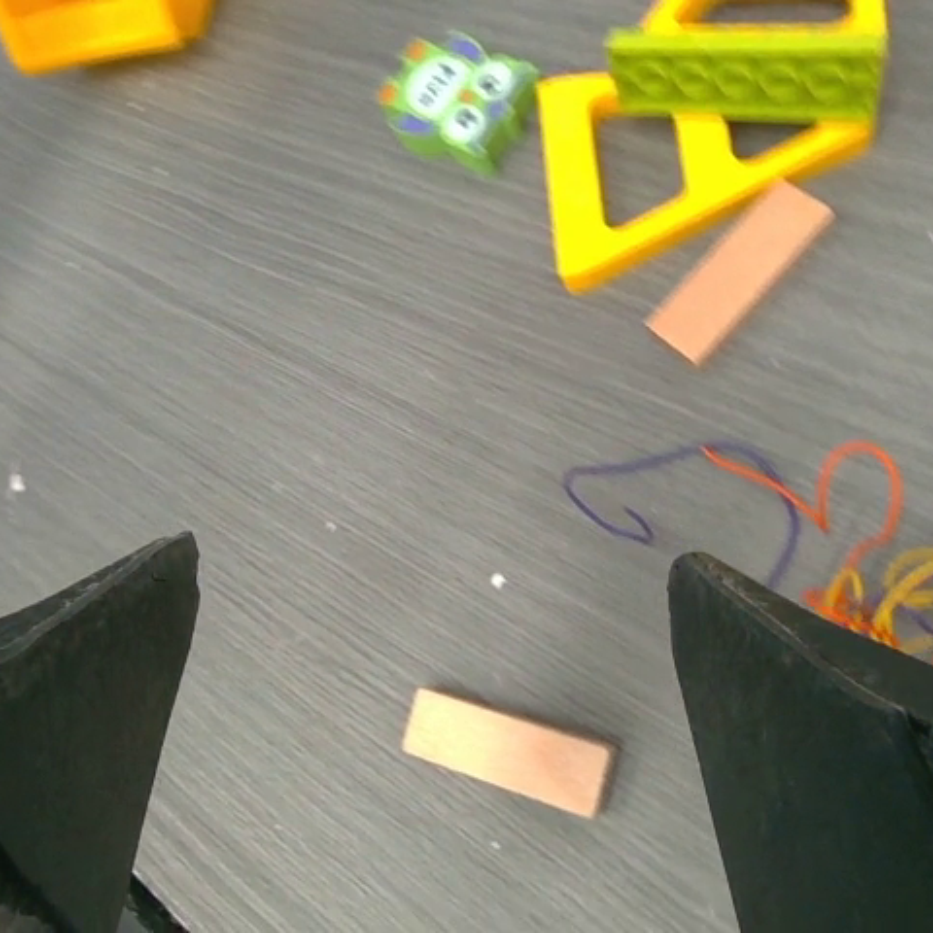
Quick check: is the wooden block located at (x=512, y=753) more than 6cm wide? No
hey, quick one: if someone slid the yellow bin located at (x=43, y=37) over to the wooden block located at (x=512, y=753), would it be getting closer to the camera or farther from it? Closer
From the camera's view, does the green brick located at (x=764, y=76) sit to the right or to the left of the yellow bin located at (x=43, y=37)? Right
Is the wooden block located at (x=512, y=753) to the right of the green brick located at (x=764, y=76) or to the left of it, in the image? Left
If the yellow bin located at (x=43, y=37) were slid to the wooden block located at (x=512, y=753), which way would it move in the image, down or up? Down
